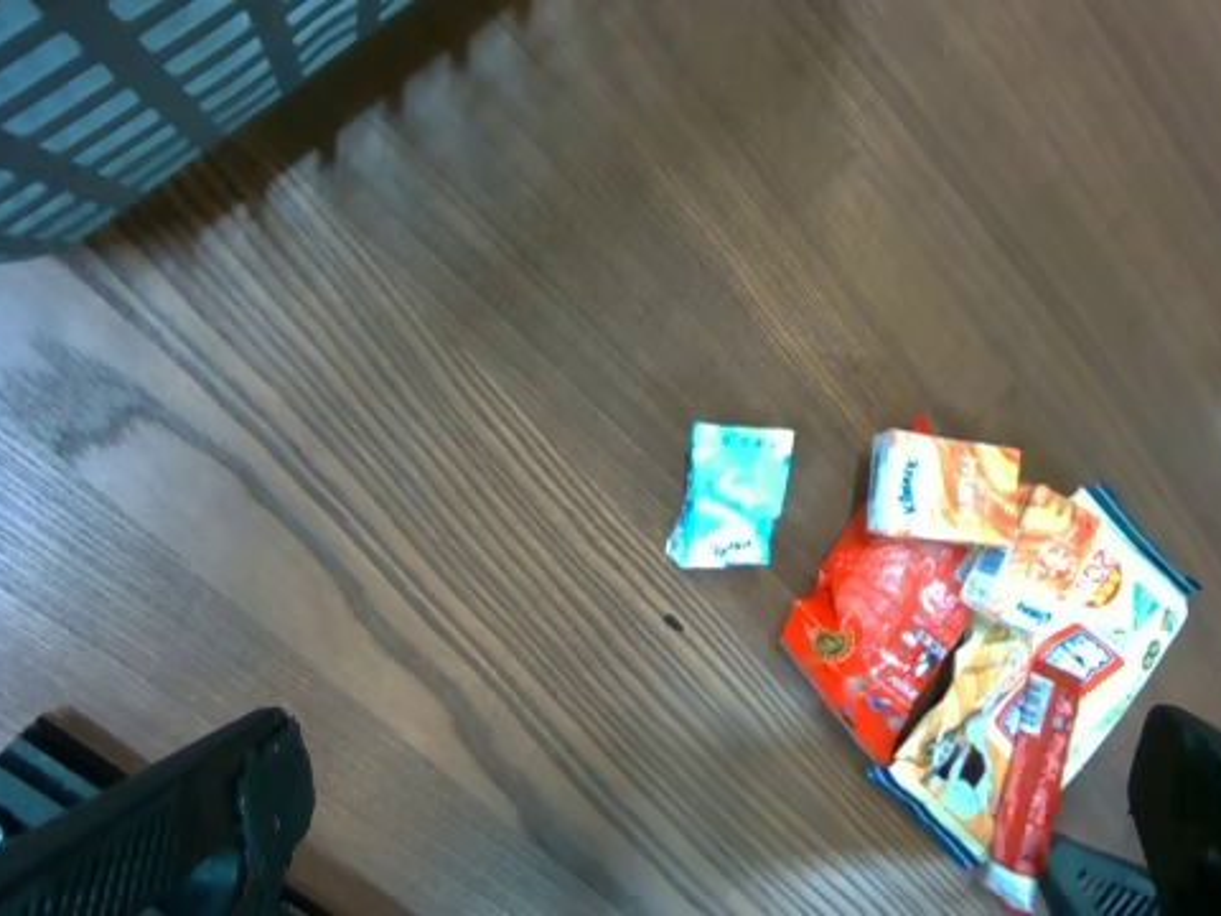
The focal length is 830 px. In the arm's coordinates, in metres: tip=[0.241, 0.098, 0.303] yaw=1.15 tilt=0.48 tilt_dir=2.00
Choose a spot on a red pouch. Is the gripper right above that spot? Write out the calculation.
Red pouch: at (876, 627)
Where the gripper would land: (503, 466)
Gap right in the image ≈ 0.185 m
Gap up in the image ≈ -0.087 m
Image right, in the arm's axes = (cos(yaw), sin(yaw)) = (cos(1.15), sin(1.15)) = (0.408, 0.913)
Image up, in the arm's axes = (-sin(yaw), cos(yaw)) = (-0.913, 0.408)
Move = gap right · image right + gap up · image up = 0.185 · (0.408, 0.913) + (-0.087) · (-0.913, 0.408) = (0.155, 0.133) m
New position = tip + move = (0.241, 0.098) + (0.155, 0.133) = (0.396, 0.231) m
Distance to move = √(0.155² + 0.133²) = 0.204 m
Lined up (within 0.02 m)? 0.204 ≥ 0.02, so no
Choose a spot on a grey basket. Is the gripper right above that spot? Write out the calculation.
Grey basket: at (72, 92)
Where the gripper would land: (503, 466)
Gap right in the image ≈ -0.115 m
Gap up in the image ≈ 0.113 m
Image right, in the arm's axes = (cos(yaw), sin(yaw)) = (cos(1.15), sin(1.15)) = (0.408, 0.913)
Image up, in the arm's axes = (-sin(yaw), cos(yaw)) = (-0.913, 0.408)
Move = gap right · image right + gap up · image up = -0.115 · (0.408, 0.913) + 0.113 · (-0.913, 0.408) = (-0.150, -0.059) m
New position = tip + move = (0.241, 0.098) + (-0.150, -0.059) = (0.091, 0.039) m
Distance to move = √((-0.150)² + (-0.059)²) = 0.161 m
Lined up (within 0.02 m)? 0.161 ≥ 0.02, so no
